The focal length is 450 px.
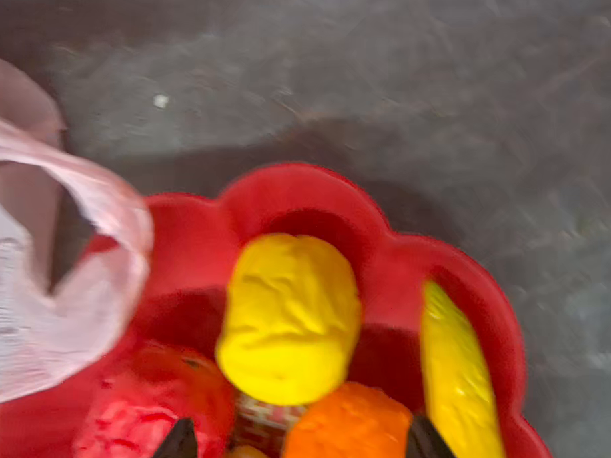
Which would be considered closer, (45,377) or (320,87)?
(45,377)

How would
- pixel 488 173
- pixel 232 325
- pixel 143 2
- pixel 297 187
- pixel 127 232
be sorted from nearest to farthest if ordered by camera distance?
pixel 127 232, pixel 232 325, pixel 297 187, pixel 488 173, pixel 143 2

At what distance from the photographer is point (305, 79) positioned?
27.4 centimetres

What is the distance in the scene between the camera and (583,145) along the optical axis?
256mm

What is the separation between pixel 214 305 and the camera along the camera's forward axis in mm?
256

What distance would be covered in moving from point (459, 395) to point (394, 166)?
12.5 cm

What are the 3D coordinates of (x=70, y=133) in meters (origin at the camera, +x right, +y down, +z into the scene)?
(-0.151, -0.058, 0.281)

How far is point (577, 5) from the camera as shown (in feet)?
0.870

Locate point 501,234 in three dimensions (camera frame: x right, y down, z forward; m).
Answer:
(0.109, 0.002, 0.254)

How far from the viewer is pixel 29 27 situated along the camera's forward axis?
0.293m

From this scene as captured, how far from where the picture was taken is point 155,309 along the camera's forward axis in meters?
0.248

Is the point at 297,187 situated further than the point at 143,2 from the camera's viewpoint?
No

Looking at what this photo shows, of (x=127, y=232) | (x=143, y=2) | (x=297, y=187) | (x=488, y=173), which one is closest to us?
(x=127, y=232)

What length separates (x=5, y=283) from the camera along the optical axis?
20.7 centimetres

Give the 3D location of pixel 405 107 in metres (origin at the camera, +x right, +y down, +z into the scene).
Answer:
(0.060, -0.069, 0.267)

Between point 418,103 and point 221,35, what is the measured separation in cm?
13.2

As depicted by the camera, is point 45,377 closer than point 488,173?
Yes

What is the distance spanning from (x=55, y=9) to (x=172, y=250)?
7.50 inches

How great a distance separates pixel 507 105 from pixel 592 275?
9.9cm

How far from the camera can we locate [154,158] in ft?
0.903

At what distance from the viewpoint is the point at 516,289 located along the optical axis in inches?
9.85

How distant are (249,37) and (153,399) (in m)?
0.204

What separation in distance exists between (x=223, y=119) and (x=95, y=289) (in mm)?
126
